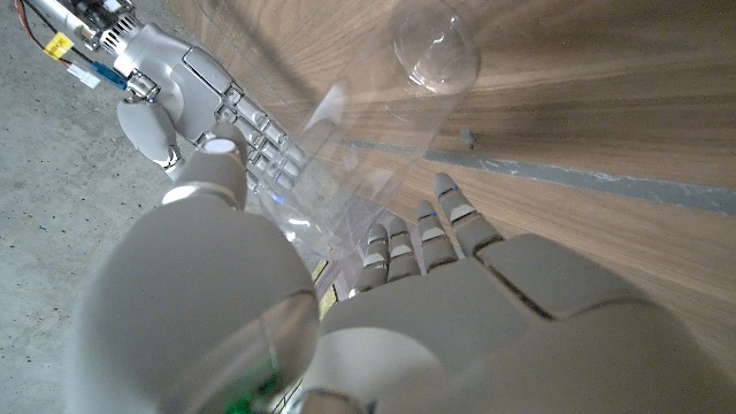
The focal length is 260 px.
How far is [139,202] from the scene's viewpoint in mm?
639

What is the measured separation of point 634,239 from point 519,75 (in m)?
0.142

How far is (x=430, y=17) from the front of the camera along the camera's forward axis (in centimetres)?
13.6

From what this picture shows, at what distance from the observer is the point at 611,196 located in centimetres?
16.7

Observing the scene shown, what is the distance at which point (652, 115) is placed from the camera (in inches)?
4.64

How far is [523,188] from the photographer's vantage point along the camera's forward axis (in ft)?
0.730

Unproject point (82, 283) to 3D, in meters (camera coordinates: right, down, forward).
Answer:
(-0.679, 0.155, 0.620)

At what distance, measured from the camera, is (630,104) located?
0.394 feet

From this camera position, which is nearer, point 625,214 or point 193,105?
point 625,214

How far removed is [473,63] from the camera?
5.90 inches

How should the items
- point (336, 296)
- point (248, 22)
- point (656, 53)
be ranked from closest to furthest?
point (656, 53)
point (248, 22)
point (336, 296)

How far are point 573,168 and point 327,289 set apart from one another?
1.998ft

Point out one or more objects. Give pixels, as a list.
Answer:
- cup (436, 52)
- clear plastic bottle (335, 173)

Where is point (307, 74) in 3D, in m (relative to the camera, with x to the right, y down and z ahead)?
(-0.074, -0.172, 0.343)

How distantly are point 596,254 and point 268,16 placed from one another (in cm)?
39.7

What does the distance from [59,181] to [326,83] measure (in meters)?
0.659

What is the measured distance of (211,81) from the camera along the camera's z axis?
0.943 feet

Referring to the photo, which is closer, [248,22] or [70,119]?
[248,22]
